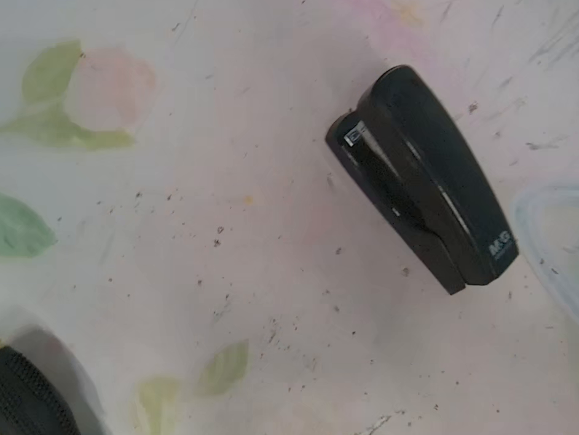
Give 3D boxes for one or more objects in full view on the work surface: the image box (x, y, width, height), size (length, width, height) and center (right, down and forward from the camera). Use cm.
- black stapler: [328, 65, 190, 229]; [9.8, 3.1, 4.5]; [6.3, -1.1, 20.6] cm

